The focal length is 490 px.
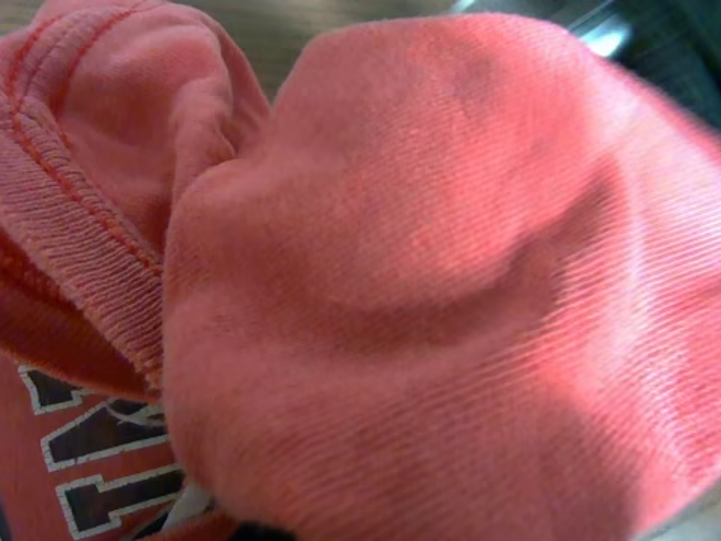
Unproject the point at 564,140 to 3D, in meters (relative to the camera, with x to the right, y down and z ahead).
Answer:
(0.035, -0.023, 0.084)

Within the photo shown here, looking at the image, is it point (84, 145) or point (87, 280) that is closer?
point (87, 280)

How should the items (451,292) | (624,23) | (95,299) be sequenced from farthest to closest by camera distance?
(624,23) > (95,299) > (451,292)

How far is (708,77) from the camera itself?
1.174 ft

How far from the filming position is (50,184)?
121 mm

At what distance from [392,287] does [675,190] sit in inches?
2.07

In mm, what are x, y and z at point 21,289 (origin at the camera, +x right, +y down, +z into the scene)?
(-90, 5, 129)

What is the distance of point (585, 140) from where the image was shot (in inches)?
3.33

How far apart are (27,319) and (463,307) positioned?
0.389ft

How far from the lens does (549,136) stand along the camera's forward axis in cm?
8.5

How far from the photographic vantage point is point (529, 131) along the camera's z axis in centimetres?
8.4

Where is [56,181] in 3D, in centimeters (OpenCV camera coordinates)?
(-7.7, -2.3, 12.3)

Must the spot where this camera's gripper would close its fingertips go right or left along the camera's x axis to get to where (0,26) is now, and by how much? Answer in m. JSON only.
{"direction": "left", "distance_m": 0.130}

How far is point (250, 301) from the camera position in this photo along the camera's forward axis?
0.279 ft

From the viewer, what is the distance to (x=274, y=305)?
0.274ft

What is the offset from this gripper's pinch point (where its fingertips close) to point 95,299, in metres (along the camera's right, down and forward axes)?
(-0.060, -0.027, 0.016)

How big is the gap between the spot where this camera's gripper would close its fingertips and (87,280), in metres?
0.07

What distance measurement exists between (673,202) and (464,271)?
39mm

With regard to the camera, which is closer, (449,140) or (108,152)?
(449,140)

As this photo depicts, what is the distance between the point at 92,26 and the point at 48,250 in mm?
70

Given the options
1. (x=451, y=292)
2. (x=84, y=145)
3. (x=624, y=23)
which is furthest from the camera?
(x=624, y=23)

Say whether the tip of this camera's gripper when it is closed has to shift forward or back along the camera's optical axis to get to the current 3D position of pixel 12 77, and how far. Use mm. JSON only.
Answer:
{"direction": "forward", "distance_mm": 31}

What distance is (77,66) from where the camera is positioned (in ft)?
0.45

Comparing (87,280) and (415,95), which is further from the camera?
(87,280)

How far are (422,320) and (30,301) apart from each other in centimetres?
11.1

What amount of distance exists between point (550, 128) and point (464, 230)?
2.5 cm

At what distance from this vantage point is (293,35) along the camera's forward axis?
0.23 m
